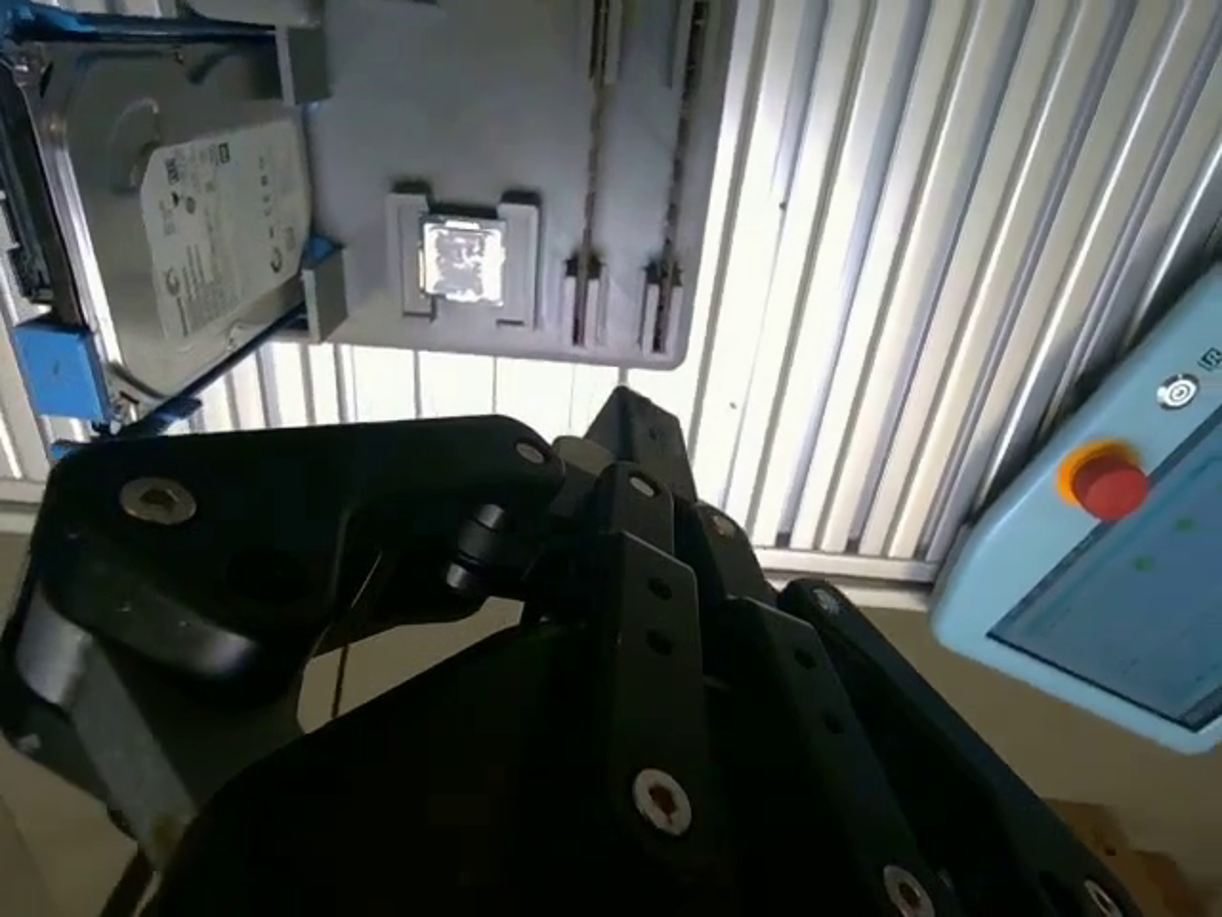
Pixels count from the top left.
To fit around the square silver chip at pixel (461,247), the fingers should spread 3.6 centimeters.
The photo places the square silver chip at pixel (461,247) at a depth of 32.5 centimeters.
